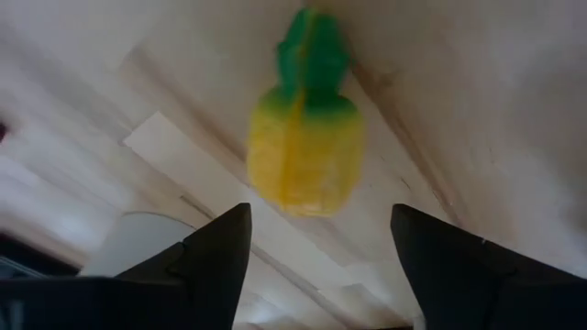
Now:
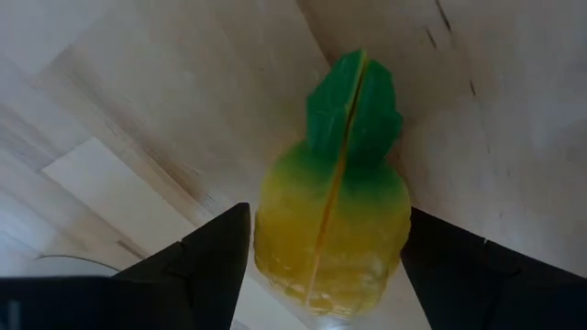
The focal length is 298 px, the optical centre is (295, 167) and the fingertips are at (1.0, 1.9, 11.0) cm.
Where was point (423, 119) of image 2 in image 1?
[404, 70]
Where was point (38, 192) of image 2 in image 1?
[120, 159]
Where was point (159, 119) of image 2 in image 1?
[203, 92]
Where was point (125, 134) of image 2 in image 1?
[181, 107]
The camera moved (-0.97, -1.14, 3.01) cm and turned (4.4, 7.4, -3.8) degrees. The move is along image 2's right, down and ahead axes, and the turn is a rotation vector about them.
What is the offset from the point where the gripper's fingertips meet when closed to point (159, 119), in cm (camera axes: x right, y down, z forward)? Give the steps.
Match in image 1: (203, 92)
Lens distortion: small, but the point shifts too little to triangulate reliably
Depth ≈ 11.0 cm
Right of the camera = (x − centre x) × depth / focal length = (159 − 295) × 11.0 / 298 = -5.0 cm
Down from the camera = (y − centre y) × depth / focal length = (119 − 167) × 11.0 / 298 = -1.8 cm
Offset = (right, down, depth) − fingertips = (-5.0, -1.8, 11.0) − (1.0, 1.9, 11.0) = (-6.0, -3.7, 0.0) cm
Would closing now pinch that exact spot? no
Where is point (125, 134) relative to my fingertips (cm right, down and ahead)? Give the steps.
Match in image 1: (181, 107)
Lens distortion: small
Without the rotation = (181, 107) rotated by (-4.4, -7.4, 3.8) degrees = (140, 119)
Shift in x = 140 − 125 = 15 px
Pixels from centre = 140 − 295 = -155 px
Depth = (focal length × move right − pixels from centre × move ahead) / shift = (298 × (-0.97) − (-155) × 3.01) / 15 = (-289.06 − (-466.55)) / 15 = 177.49 / 15 = 11.8 cm
Right of the camera = (x − centre x) × depth / focal length = (125 − 295) × 11.8 / 298 = -6.7 cm
Down from the camera = (y − centre y) × depth / focal length = (134 − 167) × 11.8 / 298 = -1.3 cm
Offset = (right, down, depth) − fingertips = (-6.7, -1.3, 11.8) − (1.0, 1.9, 11.0) = (-7.7, -3.2, 0.8) cm
Would closing now pinch that exact spot? no
